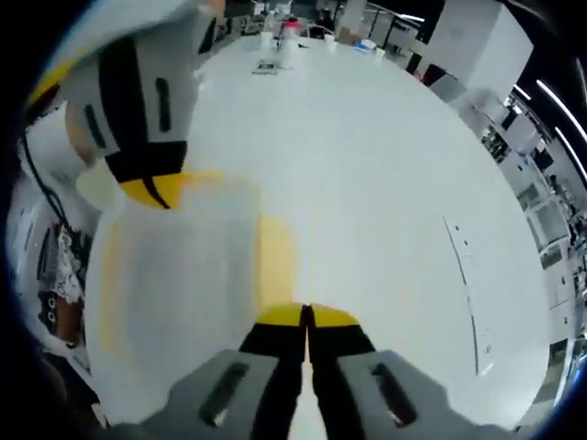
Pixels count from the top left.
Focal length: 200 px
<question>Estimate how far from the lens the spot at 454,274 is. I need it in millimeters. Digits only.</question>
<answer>202</answer>
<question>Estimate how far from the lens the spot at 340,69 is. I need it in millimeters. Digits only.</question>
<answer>552</answer>
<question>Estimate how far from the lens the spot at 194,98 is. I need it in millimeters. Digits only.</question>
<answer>64</answer>
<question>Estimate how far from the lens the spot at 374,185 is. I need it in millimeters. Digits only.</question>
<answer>262</answer>
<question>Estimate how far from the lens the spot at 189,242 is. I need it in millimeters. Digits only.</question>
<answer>193</answer>
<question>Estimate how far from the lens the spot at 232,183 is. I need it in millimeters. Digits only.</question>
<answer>238</answer>
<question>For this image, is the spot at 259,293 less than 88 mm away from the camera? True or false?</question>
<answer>False.</answer>
